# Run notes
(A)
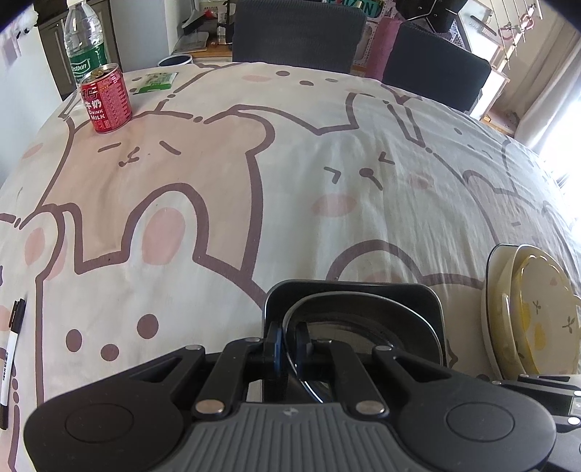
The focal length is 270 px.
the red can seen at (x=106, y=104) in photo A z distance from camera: 25.4 cm
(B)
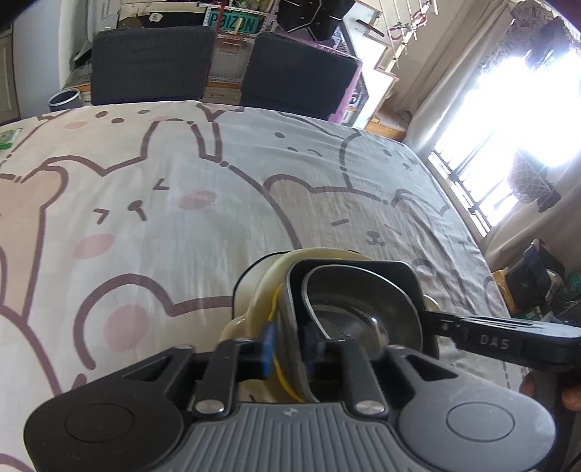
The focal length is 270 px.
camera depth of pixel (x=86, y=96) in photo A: 23.1 cm
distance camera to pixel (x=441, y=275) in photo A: 25.7 cm
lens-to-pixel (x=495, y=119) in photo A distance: 171.3 cm
